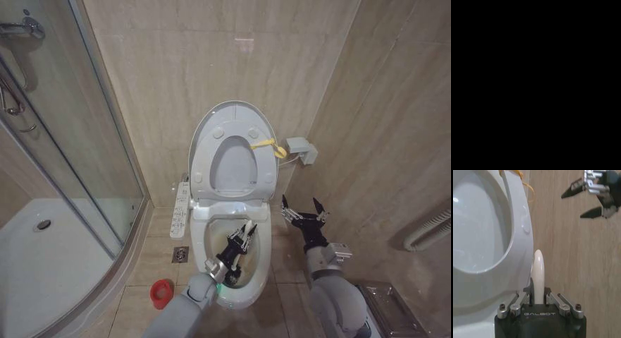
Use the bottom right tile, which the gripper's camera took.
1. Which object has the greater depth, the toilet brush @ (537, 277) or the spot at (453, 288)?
The spot at (453, 288).
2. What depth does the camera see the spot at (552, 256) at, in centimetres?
70.2 cm.
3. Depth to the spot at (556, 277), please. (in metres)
0.664 m.
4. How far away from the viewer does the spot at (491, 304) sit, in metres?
0.331 m.
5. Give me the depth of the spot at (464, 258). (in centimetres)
31.5 cm.
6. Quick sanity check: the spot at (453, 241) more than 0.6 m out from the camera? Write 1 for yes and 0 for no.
0
